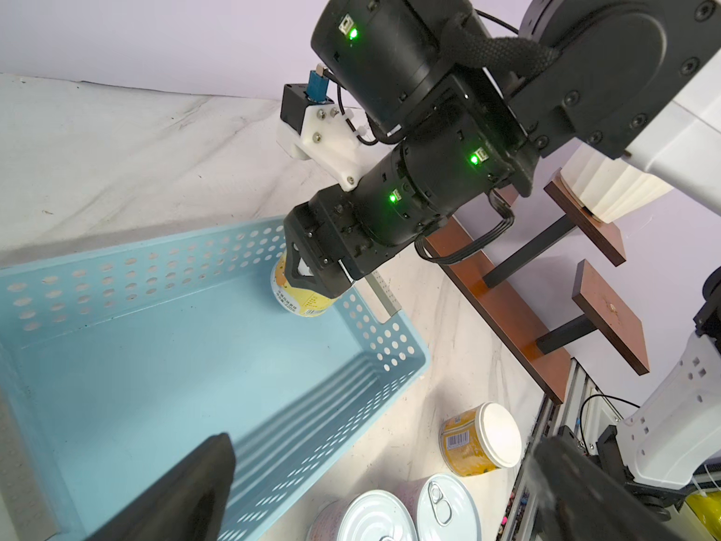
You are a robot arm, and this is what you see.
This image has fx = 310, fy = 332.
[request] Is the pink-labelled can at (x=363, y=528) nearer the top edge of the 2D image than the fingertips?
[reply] nope
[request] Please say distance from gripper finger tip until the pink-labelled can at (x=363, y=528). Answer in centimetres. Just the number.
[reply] 20.2
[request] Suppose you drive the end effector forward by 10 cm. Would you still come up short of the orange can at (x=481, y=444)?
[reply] yep
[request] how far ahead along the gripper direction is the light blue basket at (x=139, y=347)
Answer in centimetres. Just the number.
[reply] 15.6
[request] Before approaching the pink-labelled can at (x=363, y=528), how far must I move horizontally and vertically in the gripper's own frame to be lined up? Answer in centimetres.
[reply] left 1.9 / down 18.7
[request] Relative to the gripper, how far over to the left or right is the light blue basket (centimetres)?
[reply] left 21.7
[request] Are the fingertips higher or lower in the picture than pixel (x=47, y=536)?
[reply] higher
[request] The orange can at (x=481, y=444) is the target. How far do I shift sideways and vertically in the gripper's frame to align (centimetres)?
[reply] right 10.4 / down 22.6
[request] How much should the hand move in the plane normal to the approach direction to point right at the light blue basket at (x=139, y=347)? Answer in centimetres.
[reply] left 21.7 / down 8.7
